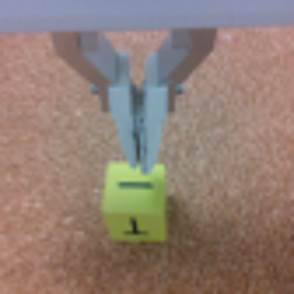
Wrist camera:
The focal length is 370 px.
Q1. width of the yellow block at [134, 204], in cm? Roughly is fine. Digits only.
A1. 4

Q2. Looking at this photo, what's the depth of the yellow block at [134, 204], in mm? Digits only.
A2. 204

